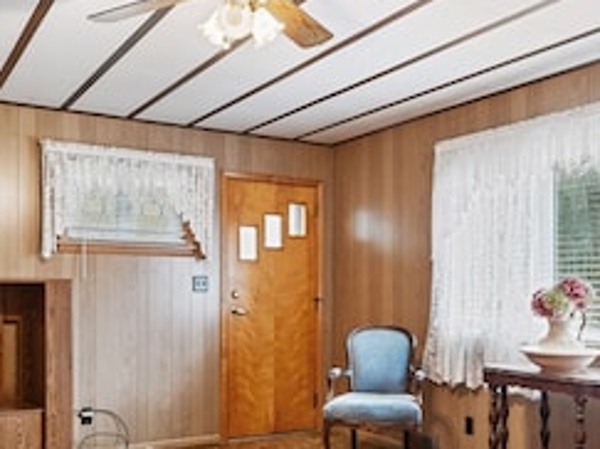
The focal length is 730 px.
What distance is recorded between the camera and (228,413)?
5.32 m

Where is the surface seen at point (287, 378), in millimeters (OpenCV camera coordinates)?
(-102, 1228, 5632)

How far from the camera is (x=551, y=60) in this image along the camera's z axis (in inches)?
153

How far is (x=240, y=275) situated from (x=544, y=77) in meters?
2.53

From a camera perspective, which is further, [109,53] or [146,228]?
[146,228]

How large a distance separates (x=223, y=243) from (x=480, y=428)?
2.24 metres

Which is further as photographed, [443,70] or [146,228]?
[146,228]

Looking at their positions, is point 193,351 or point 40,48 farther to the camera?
point 193,351

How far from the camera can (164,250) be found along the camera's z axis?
204 inches

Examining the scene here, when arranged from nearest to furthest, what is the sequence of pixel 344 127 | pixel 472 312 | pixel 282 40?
pixel 282 40 → pixel 472 312 → pixel 344 127

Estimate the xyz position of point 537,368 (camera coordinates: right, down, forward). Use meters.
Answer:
(1.25, 0.78, 3.85)

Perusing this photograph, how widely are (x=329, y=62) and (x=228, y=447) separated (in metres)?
2.81

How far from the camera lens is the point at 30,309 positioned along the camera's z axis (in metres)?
4.56

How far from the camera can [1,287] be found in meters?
4.59

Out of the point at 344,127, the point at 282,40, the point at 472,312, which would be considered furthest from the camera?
the point at 344,127

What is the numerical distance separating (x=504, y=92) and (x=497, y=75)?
359 millimetres

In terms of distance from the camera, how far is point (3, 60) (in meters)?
3.85

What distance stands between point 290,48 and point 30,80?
1.59 metres

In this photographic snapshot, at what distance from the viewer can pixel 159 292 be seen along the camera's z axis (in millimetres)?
5153

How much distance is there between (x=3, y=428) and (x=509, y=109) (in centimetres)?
349

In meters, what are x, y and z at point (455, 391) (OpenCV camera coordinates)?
(1.01, 1.10, 4.69)

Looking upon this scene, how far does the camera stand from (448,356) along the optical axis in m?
4.63

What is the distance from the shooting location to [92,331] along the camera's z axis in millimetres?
4880
